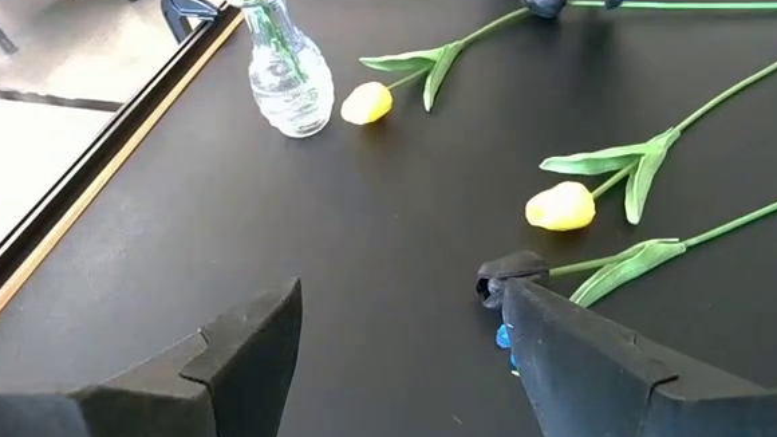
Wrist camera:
**Question:** If a cloth is pulled across the picture starting from the left edge, which gets covered first: the dark tulip at pixel <521, 266> or the bloom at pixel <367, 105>?
**Answer:** the bloom

**Question:** A tight bounding box around the smooth yellow tulip at pixel <560, 208> must grow to also include the bloom. Which side edge has to be pushed outward, the right or left one?
**Answer:** left

**Question:** Would the bloom need a longer hook than the dark tulip at pixel <521, 266> to pull it in to the camera?
**Answer:** yes

**Question:** Relative to the smooth yellow tulip at pixel <560, 208>, is steering to the left a move toward or away from it?
**Answer:** away from

